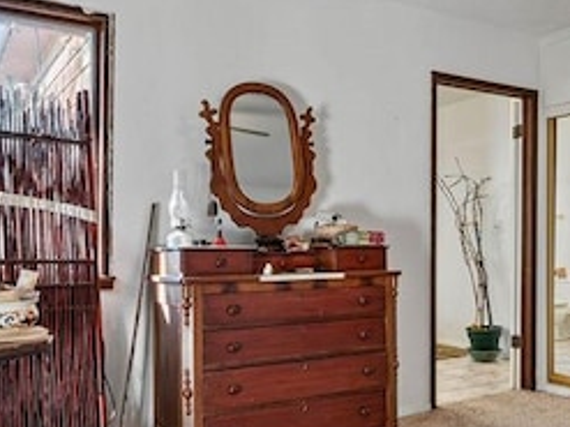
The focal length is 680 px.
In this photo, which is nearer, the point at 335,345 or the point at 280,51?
the point at 335,345

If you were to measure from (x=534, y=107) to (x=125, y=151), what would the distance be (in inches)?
116

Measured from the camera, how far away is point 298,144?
3959 mm

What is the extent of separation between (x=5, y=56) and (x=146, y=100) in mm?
622

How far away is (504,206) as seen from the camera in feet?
19.7

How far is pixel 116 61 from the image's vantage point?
364 cm

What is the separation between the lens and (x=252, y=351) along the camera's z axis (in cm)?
321

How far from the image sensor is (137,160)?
3.65 meters

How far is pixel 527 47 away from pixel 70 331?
11.8ft

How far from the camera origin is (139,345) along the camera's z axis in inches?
142

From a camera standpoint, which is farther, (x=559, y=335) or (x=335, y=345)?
(x=559, y=335)

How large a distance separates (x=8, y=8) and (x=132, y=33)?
0.53 metres

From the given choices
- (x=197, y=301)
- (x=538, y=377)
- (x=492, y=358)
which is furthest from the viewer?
(x=492, y=358)

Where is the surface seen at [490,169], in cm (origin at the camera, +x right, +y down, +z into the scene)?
(198, -42, 633)

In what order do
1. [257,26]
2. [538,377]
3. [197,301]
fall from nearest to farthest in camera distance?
[197,301] → [257,26] → [538,377]

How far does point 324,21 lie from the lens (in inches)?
163

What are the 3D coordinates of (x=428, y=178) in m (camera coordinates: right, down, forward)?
(0.95, -0.23, 4.42)

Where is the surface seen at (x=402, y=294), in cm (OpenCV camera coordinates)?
(77, 52, 430)

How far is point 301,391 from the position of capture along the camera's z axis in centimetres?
330

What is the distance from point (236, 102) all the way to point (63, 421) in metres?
1.79

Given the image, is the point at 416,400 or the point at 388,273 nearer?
the point at 388,273

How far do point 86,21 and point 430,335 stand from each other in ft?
8.77

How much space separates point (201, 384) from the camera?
308 centimetres
